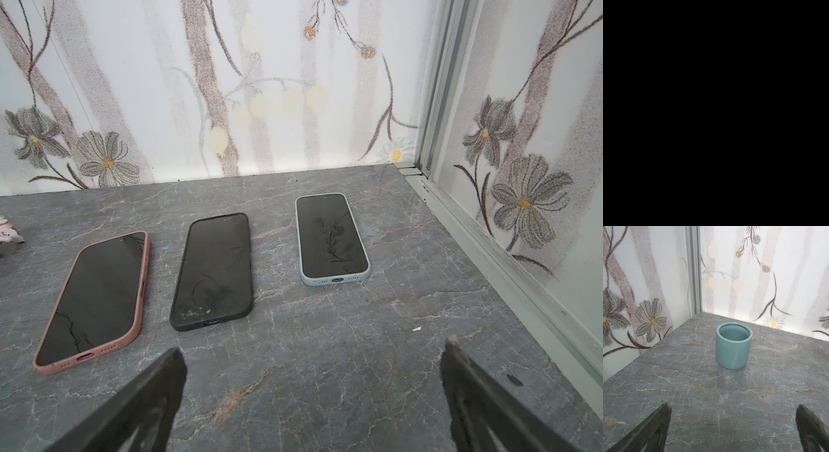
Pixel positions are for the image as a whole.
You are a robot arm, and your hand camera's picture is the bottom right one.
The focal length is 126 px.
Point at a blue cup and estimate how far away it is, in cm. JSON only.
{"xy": [733, 345], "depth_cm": 23.6}
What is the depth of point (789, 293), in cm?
42.9
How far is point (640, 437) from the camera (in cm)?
6.6
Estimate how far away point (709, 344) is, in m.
0.340
